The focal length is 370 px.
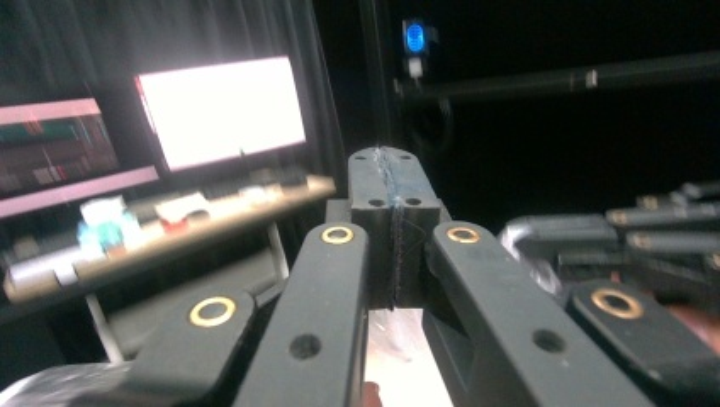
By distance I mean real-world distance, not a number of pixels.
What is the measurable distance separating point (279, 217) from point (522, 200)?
796 mm

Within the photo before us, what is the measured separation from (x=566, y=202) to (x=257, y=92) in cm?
121.2

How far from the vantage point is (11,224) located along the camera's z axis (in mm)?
1344

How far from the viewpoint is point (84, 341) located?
1.36 metres

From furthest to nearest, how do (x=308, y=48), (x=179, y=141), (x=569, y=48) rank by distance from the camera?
(x=308, y=48), (x=179, y=141), (x=569, y=48)

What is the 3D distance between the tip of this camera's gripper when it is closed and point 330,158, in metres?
1.92

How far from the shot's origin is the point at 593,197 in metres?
1.05

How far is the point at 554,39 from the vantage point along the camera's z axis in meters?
1.00

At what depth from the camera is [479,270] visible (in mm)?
67

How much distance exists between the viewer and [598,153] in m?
1.00

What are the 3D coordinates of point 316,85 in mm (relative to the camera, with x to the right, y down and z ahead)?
(-246, -667, 2073)

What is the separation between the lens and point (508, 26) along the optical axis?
3.515 feet

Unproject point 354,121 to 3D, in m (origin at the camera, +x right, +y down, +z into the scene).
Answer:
(-0.025, -0.324, 1.444)

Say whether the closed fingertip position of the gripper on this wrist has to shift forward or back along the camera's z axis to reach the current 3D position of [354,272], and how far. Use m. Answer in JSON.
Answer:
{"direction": "back", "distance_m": 0.041}

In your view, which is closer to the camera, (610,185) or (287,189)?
(610,185)

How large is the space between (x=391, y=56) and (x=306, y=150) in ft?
2.58

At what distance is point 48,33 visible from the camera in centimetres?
138.8

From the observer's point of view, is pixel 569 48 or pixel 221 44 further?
pixel 221 44

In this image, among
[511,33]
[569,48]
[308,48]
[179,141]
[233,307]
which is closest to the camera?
[233,307]

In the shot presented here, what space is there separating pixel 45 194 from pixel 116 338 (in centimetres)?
57.9

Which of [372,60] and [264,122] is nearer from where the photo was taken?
[372,60]

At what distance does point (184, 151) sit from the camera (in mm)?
1390

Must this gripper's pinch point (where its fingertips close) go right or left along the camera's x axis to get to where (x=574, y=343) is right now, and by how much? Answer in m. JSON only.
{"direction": "right", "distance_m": 0.025}

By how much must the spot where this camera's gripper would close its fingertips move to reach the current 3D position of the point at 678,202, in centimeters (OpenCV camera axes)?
(14.0, 0.4, 5.9)

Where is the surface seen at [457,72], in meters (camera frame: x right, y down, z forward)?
(0.324, -0.441, 1.228)

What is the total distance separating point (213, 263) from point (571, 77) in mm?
1592

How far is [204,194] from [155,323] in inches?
22.03
